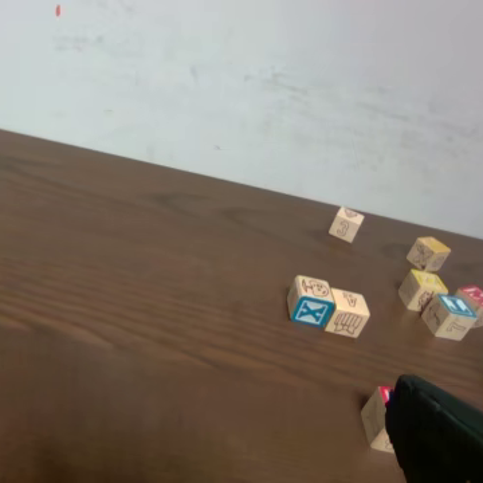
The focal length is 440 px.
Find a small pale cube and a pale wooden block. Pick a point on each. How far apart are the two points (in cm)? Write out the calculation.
Small pale cube: at (430, 252), depth ≈ 50.4 cm
Pale wooden block: at (349, 319), depth ≈ 37.3 cm
Gap across the image ≈ 15.5 cm
Depth gap = 50.4 − 37.3 = 13.1 cm
Total distance = √(gap across the image² + depth gap²) = √(15.5² + 13.1²) = 20.3 cm
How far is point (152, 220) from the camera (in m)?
0.483
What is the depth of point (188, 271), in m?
0.418
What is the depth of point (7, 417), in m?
0.257
